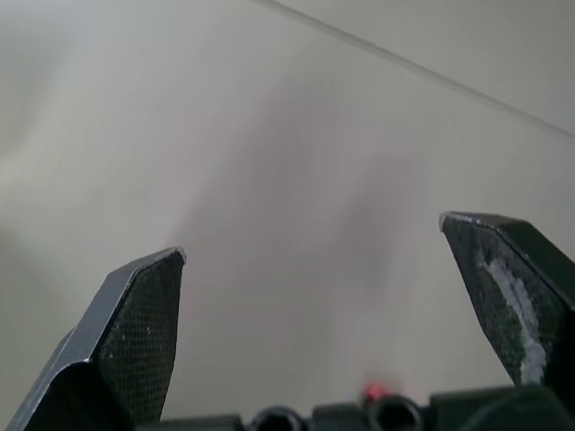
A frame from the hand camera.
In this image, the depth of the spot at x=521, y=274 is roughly 69 millimeters.
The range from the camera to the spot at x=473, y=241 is 87 millimeters.
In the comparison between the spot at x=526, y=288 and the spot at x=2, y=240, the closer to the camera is the spot at x=526, y=288.
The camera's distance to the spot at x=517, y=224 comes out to 78 millimeters.
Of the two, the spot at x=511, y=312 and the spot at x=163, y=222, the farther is the spot at x=163, y=222.
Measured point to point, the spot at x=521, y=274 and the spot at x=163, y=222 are 136 millimeters apart.
